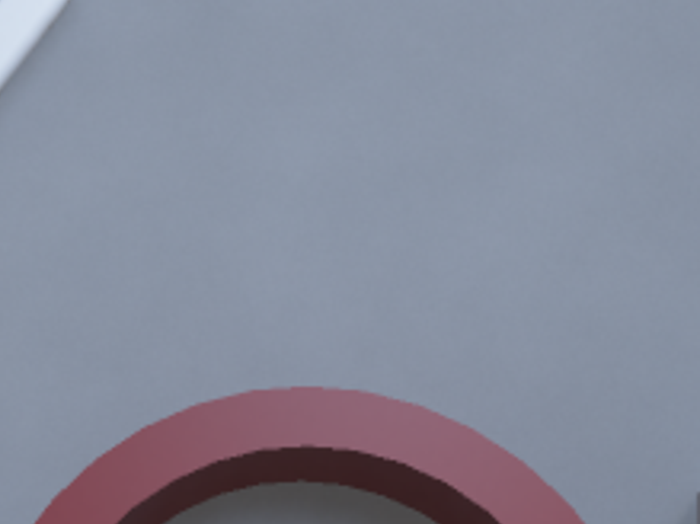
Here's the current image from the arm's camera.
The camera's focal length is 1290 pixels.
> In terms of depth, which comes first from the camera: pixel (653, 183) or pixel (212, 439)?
Pretty sure it's pixel (212, 439).
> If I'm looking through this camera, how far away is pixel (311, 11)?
Its depth is about 9.3 inches.
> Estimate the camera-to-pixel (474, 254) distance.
I'd say 8.7 inches.
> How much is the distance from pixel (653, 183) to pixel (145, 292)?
Approximately 3.5 inches.
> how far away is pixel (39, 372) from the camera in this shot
Estimated at 8.2 inches.
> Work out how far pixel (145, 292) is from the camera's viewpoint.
Looks like 8.4 inches.
